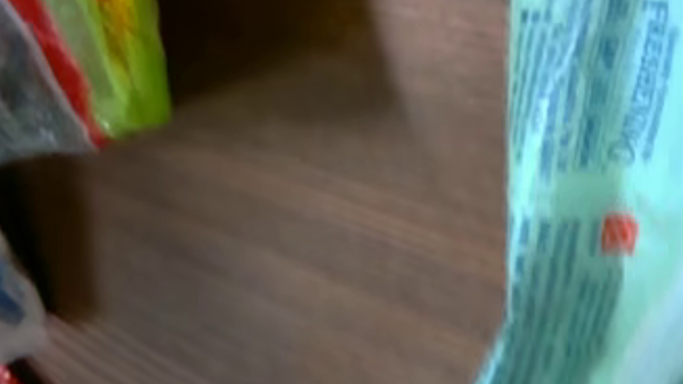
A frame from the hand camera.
nearest pick (pixel x=189, y=7, pixel x=638, y=293)	pixel x=638, y=293
pixel x=623, y=307 → pixel x=182, y=326 length (cm)	13.0
farther target (pixel x=182, y=326, pixel x=44, y=282)	pixel x=44, y=282
pixel x=623, y=307 depth from viewpoint (cm)	10.2
measured depth of pixel x=130, y=264 (cm)	20.4
pixel x=28, y=1 depth from viewpoint (cm)	17.7
distance from pixel x=44, y=282 to pixel x=638, y=293 (cm)	20.0
